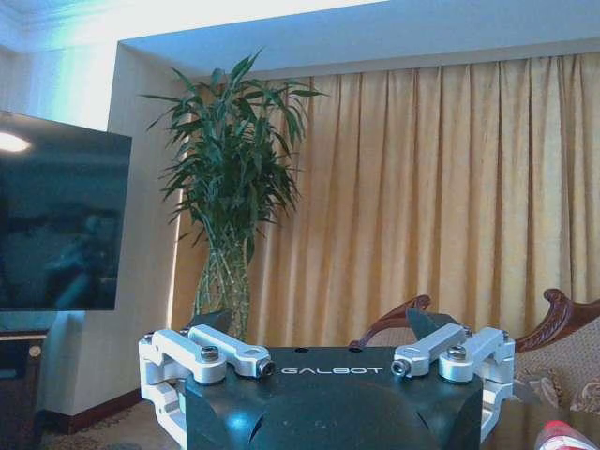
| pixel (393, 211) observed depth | 2.39 m. |
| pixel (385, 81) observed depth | 2.49 m. |
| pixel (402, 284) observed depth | 2.31 m. |
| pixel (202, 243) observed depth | 2.71 m. |
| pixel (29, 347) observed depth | 1.61 m. |
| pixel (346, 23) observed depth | 1.92 m. |
